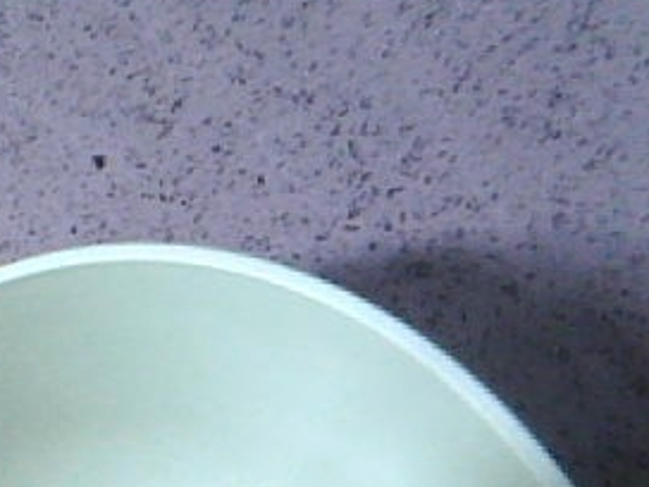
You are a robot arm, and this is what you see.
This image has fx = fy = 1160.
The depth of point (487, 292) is 0.29 m.
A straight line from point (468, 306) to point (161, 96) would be 0.12 m long.
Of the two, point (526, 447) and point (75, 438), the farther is point (75, 438).
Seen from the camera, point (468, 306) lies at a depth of 0.29 m.
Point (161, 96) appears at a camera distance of 0.35 m.
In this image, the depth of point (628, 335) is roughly 0.28 m.
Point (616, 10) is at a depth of 0.31 m.
